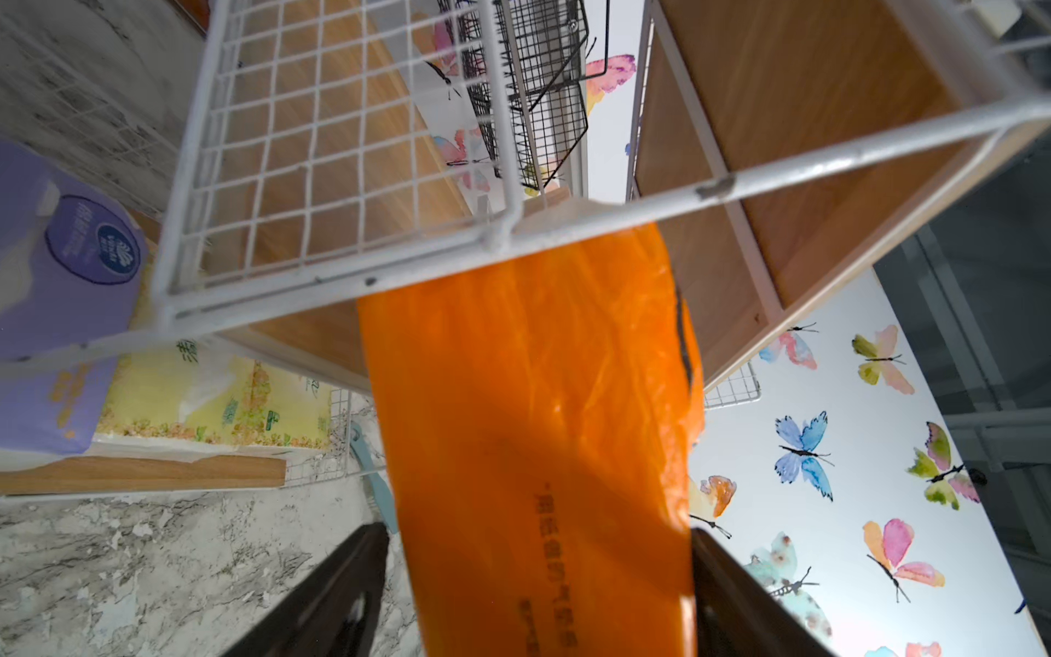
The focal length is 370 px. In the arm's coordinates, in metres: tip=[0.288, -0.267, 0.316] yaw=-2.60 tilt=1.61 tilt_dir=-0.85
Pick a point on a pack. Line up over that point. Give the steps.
Pack: at (541, 426)
Spot straight below the gripper: left of the image
Gap right in the image ≈ -0.035 m (as if seen from straight overhead; perspective puts the point's pixel right of the landing spot)
Gap up in the image ≈ -0.010 m
Image right, in the arm's axes = (cos(yaw), sin(yaw)) = (cos(-2.60), sin(-2.60)) = (-0.857, -0.516)
Image up, in the arm's axes = (-sin(yaw), cos(yaw)) = (0.516, -0.857)
Move = gap right · image right + gap up · image up = -0.035 · (-0.857, -0.516) + (-0.010) · (0.516, -0.857) = (0.025, 0.027) m
Goal = tip + move = (0.288, -0.267) + (0.025, 0.027) = (0.313, -0.240) m
Length of the move = √(0.025² + 0.027²) = 0.037 m
Lined up before the move (within 0.02 m)? 0.037 ≥ 0.02, so no
